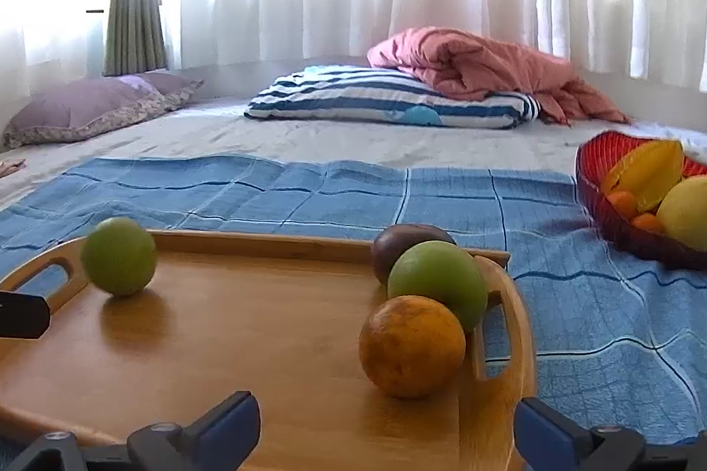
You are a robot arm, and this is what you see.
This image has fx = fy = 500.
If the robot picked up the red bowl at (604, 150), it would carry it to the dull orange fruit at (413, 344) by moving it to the left in the frame.
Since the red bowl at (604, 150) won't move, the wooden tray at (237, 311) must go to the right in the image to meet it.
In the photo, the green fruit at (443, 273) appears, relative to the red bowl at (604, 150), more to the left.
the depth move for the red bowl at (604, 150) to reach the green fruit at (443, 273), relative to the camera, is closer
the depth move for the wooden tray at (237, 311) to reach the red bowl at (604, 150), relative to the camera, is farther
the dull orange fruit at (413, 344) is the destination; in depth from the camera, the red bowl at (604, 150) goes closer
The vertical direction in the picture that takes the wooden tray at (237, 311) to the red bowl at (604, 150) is up.
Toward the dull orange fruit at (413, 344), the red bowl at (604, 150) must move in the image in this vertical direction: down.
